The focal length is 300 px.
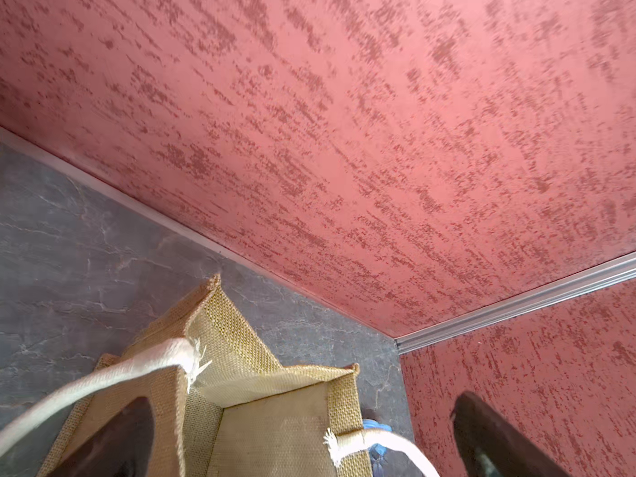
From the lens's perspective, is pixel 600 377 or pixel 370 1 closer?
pixel 370 1

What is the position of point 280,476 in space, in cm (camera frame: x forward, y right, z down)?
(29.7, -3.7, 21.7)

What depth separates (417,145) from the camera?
423 millimetres

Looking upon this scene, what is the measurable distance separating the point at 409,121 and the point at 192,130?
0.282m

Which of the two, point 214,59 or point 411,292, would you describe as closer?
point 214,59

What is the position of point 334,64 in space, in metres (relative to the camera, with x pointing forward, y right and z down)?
(0.341, 0.017, -0.181)

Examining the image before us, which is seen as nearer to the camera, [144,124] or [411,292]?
[144,124]

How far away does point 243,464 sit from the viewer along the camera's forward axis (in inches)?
13.26

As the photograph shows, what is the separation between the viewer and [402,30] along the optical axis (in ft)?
1.050

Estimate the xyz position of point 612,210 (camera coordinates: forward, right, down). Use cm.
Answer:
(54.6, 50.3, -4.5)

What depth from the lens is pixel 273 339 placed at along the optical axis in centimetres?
55.3

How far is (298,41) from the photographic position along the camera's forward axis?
323 millimetres

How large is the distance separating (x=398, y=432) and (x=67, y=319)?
0.687m

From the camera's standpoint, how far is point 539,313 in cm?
74.9

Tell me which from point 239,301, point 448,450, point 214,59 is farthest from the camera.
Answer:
point 448,450

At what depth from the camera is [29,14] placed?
29.5 cm

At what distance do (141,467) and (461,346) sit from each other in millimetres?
884

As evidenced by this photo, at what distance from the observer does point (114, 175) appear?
1.465 ft

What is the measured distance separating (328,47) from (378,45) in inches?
2.08

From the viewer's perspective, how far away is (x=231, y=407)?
39.2 centimetres

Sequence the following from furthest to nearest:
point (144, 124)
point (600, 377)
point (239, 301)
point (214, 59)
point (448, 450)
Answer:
point (448, 450) → point (600, 377) → point (239, 301) → point (144, 124) → point (214, 59)

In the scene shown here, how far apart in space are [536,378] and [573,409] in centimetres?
7.5

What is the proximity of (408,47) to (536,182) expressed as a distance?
304 millimetres
